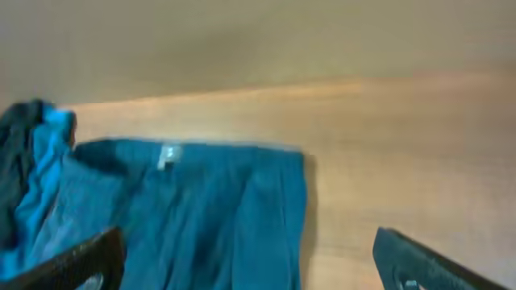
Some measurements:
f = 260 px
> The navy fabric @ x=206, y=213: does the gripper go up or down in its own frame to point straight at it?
down
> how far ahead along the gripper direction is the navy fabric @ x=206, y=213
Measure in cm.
20.9
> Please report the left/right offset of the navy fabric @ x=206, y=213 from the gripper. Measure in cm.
left 6.7
